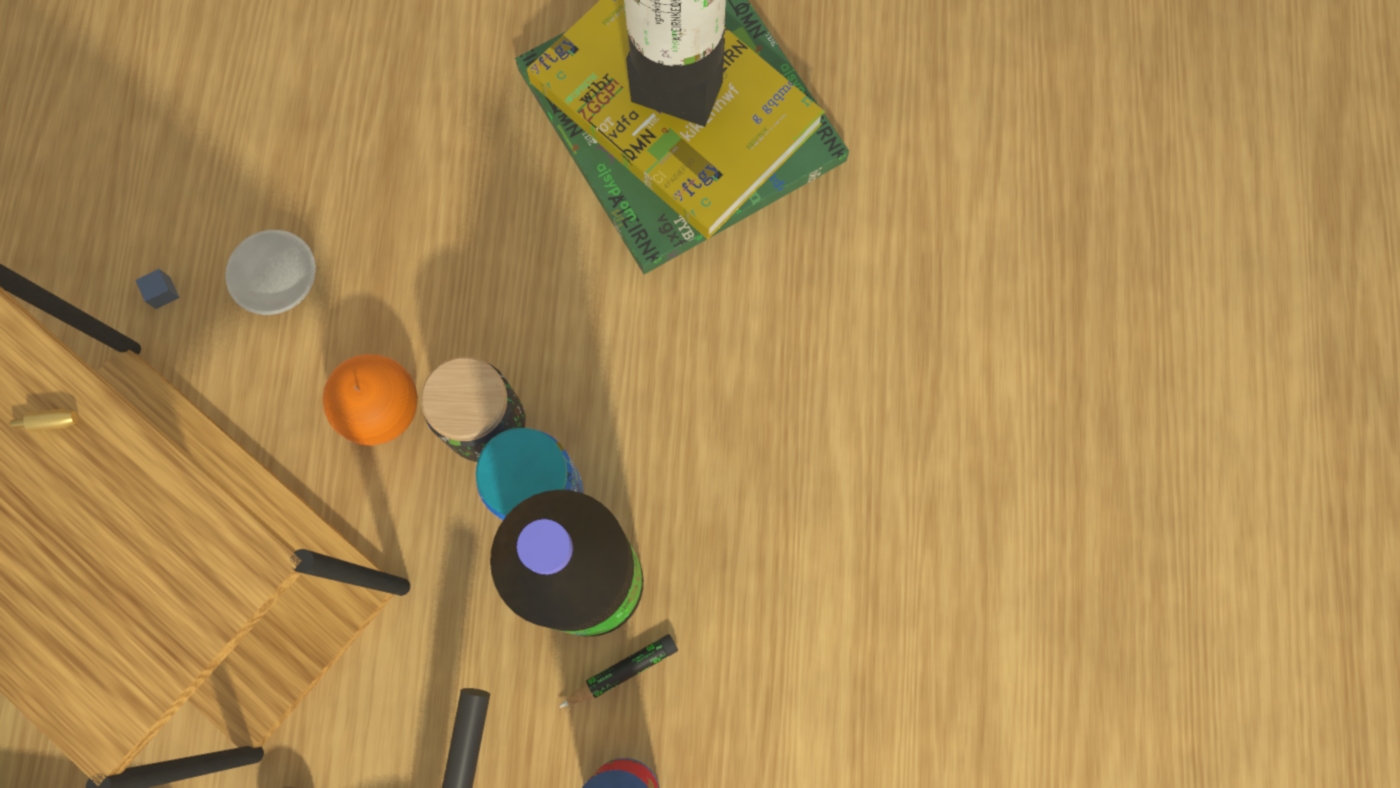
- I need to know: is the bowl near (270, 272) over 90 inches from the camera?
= nope
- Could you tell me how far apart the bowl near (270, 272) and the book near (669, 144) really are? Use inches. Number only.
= 14.5
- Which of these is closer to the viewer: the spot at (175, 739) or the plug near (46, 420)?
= plug near (46, 420)
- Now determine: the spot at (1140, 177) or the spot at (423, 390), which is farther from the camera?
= spot at (1140, 177)
